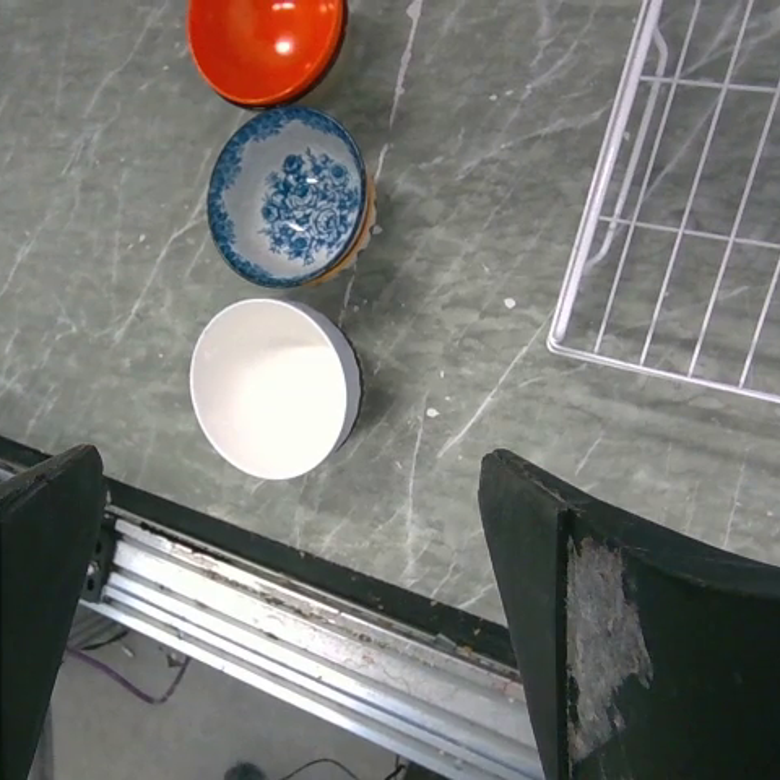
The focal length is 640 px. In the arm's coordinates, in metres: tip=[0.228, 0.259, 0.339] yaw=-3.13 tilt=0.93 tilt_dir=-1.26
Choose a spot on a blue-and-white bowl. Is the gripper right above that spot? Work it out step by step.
Blue-and-white bowl: pixel (290, 202)
Going straight down, the gripper lands at: (477, 405)
Error right in the picture ~ -0.132 m
Error up in the picture ~ 0.148 m
Picture right, in the arm's axes = (cos(yaw), sin(yaw)) = (cos(-3.13), sin(-3.13)) = (-1.000, -0.012)
Picture up, in the arm's axes = (-sin(yaw), cos(yaw)) = (0.012, -1.000)
Move = error right * picture right + error up * picture up = -0.132 * (-1.000, -0.012) + 0.148 * (0.012, -1.000) = (0.134, -0.146) m
New position = tip + move = (0.228, 0.259) + (0.134, -0.146) = (0.362, 0.113) m
Distance to move = sqrt(0.134**2 + (-0.146)**2) = 0.198 m
Lined up (within 0.02 m)? 0.198 >= 0.02, so no
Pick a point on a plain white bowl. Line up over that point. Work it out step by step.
Plain white bowl: pixel (275, 372)
Going straight down, the gripper lands at: (477, 405)
Error right in the picture ~ -0.135 m
Error up in the picture ~ 0.022 m
Picture right, in the arm's axes = (cos(yaw), sin(yaw)) = (cos(-3.13), sin(-3.13)) = (-1.000, -0.012)
Picture up, in the arm's axes = (-sin(yaw), cos(yaw)) = (0.012, -1.000)
Move = error right * picture right + error up * picture up = -0.135 * (-1.000, -0.012) + 0.022 * (0.012, -1.000) = (0.135, -0.020) m
New position = tip + move = (0.228, 0.259) + (0.135, -0.020) = (0.363, 0.239) m
Distance to move = sqrt(0.135**2 + (-0.020)**2) = 0.136 m
Lined up already (within 0.02 m)? 0.136 >= 0.02, so no
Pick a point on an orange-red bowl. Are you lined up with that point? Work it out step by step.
Orange-red bowl: pixel (264, 52)
Going straight down, the gripper lands at: (477, 405)
Error right in the picture ~ -0.141 m
Error up in the picture ~ 0.248 m
Picture right, in the arm's axes = (cos(yaw), sin(yaw)) = (cos(-3.13), sin(-3.13)) = (-1.000, -0.012)
Picture up, in the arm's axes = (-sin(yaw), cos(yaw)) = (0.012, -1.000)
Move = error right * picture right + error up * picture up = -0.141 * (-1.000, -0.012) + 0.248 * (0.012, -1.000) = (0.144, -0.246) m
New position = tip + move = (0.228, 0.259) + (0.144, -0.246) = (0.372, 0.013) m
Distance to move = sqrt(0.144**2 + (-0.246)**2) = 0.285 m
Lined up (within 0.02 m)? 0.285 >= 0.02, so no
